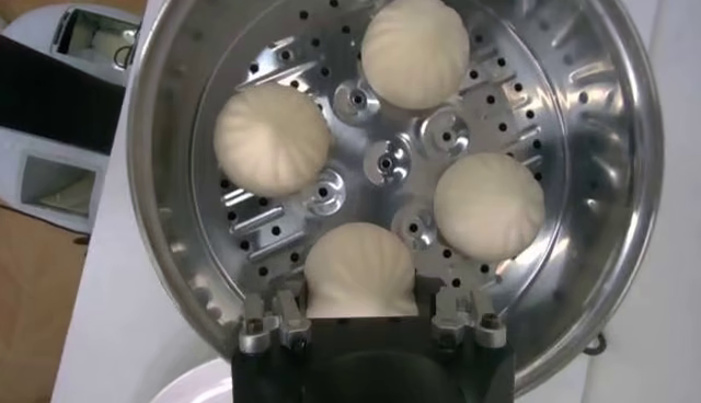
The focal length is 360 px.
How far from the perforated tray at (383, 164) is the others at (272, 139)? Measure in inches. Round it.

3 in

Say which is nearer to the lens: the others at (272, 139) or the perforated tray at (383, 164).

The others

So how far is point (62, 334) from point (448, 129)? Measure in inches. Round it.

53 in

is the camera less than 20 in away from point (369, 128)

Yep

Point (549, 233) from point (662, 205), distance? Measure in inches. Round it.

11 in

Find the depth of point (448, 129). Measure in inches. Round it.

11 in

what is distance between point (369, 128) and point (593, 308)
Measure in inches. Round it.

7 in

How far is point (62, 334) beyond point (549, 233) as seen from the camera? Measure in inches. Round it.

33 in

